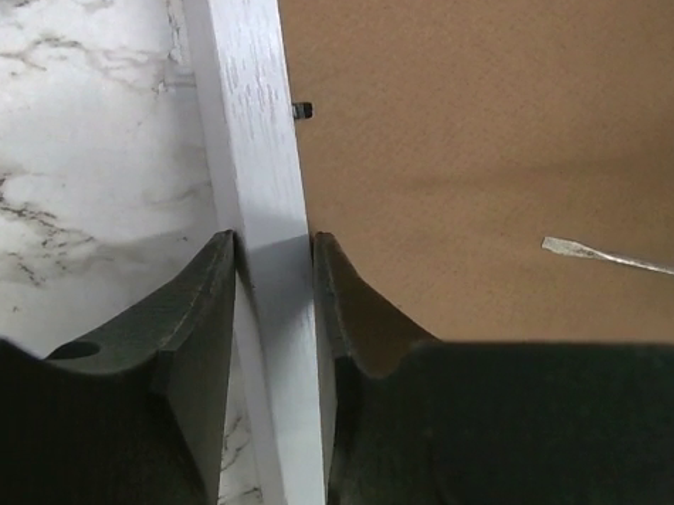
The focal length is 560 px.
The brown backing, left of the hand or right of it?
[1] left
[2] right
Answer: [2] right
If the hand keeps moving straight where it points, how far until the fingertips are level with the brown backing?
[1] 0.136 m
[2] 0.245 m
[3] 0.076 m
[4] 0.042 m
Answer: [3] 0.076 m
